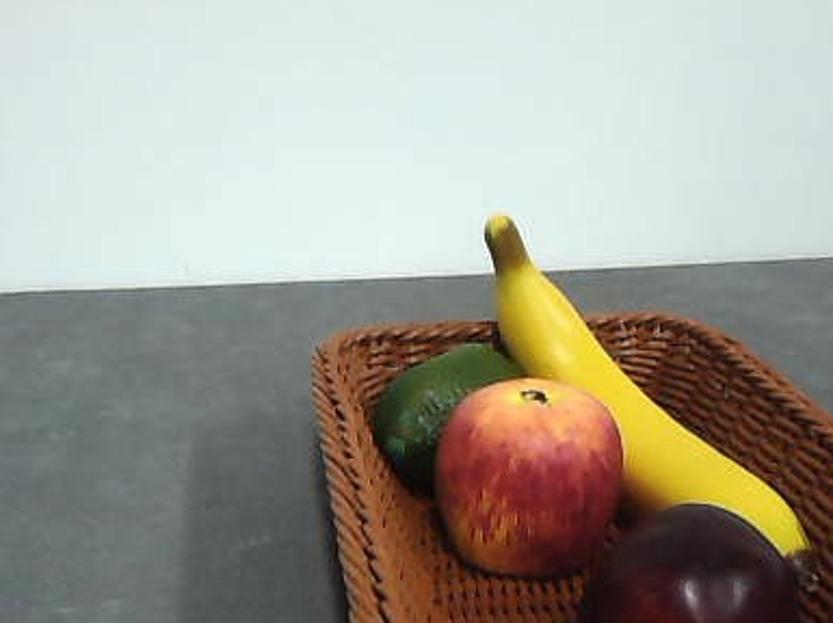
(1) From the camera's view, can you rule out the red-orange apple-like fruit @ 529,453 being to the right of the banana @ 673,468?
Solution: yes
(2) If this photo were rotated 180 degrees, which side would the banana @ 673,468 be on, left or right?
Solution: left
